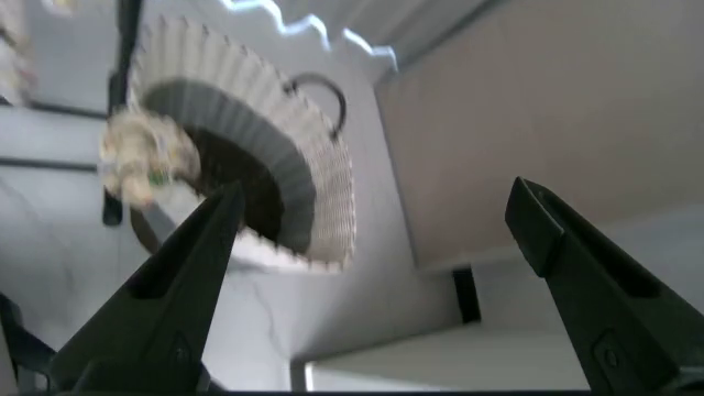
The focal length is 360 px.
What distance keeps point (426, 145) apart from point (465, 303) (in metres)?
0.653

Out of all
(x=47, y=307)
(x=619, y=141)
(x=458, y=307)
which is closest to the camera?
(x=47, y=307)

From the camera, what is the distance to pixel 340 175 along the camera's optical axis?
0.764m

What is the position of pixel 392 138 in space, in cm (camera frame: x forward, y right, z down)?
(150.0, 18.9, -24.8)

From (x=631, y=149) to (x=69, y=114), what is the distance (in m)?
1.413

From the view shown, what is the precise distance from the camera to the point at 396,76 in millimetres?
1493

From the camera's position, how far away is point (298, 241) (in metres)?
0.852

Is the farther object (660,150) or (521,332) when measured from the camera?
(521,332)

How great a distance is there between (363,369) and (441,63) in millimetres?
1082

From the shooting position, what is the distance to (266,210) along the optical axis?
0.966 meters

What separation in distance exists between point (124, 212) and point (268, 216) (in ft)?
1.131

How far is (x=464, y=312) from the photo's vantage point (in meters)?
1.436

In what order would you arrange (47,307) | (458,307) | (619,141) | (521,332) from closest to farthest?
1. (47,307)
2. (619,141)
3. (521,332)
4. (458,307)

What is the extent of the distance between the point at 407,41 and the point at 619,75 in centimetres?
86.1

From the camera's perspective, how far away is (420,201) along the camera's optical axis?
1.387m

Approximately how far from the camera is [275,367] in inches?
38.94

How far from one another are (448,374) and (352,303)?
503mm

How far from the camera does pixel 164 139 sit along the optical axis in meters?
0.455

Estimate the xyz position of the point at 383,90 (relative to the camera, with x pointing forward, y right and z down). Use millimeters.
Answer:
(1543, 157, -459)

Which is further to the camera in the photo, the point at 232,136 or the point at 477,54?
the point at 477,54

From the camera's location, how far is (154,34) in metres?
0.606

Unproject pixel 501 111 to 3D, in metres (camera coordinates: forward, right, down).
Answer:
(1.164, 0.504, -0.280)

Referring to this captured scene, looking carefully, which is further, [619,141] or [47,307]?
[619,141]
